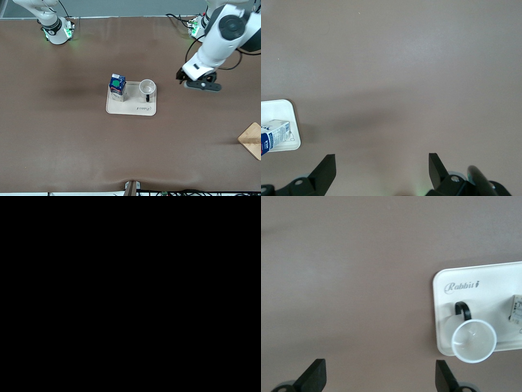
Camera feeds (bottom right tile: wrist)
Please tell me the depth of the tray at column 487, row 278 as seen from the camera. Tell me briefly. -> The tray at column 487, row 278 lies at roughly 0.460 m from the camera.
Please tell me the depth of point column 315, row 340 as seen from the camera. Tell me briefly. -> Point column 315, row 340 lies at roughly 0.480 m from the camera.
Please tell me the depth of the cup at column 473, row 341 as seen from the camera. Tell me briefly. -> The cup at column 473, row 341 lies at roughly 0.467 m from the camera.
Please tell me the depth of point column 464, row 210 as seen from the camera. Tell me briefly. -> Point column 464, row 210 lies at roughly 0.445 m from the camera.
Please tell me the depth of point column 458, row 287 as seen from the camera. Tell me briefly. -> Point column 458, row 287 lies at roughly 0.462 m from the camera.
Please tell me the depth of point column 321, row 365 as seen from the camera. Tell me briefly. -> Point column 321, row 365 lies at roughly 0.140 m from the camera.
